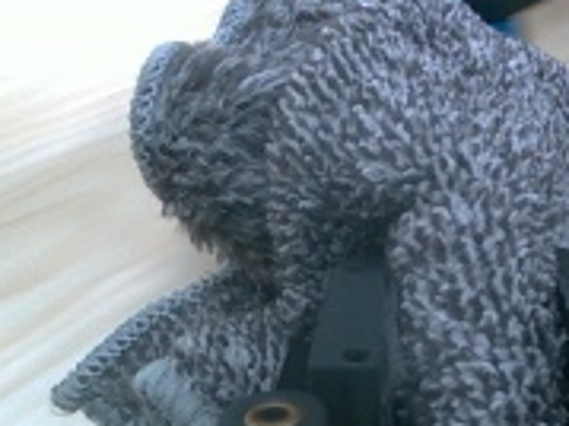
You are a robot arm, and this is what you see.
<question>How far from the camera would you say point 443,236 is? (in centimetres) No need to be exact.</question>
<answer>about 8 centimetres</answer>
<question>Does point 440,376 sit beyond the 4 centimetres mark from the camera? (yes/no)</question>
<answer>yes</answer>
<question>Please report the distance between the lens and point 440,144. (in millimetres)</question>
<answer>about 89 millimetres</answer>
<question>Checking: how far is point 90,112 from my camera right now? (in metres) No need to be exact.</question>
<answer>about 0.20 metres</answer>
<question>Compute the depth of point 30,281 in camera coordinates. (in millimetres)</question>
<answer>about 169 millimetres</answer>
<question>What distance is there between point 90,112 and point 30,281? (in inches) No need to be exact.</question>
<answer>about 2 inches</answer>
